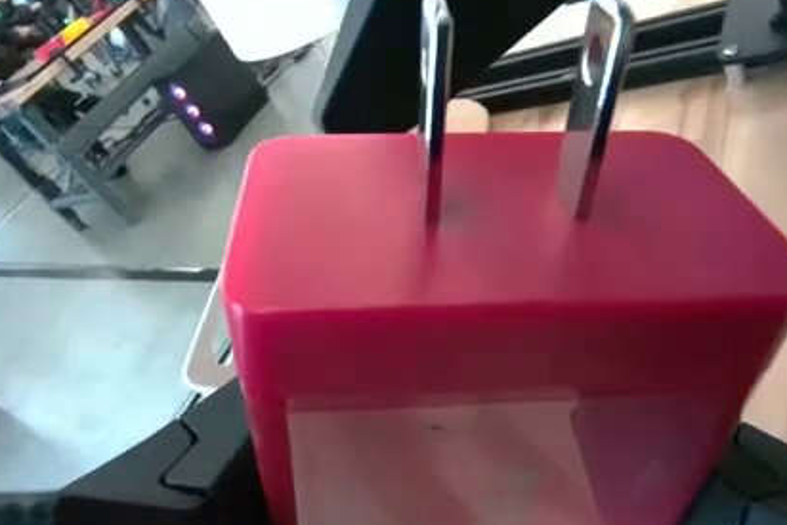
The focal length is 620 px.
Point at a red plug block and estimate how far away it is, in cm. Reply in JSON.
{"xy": [510, 289], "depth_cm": 4.5}
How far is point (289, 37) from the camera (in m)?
0.399
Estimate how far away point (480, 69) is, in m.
0.103
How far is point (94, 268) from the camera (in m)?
3.250
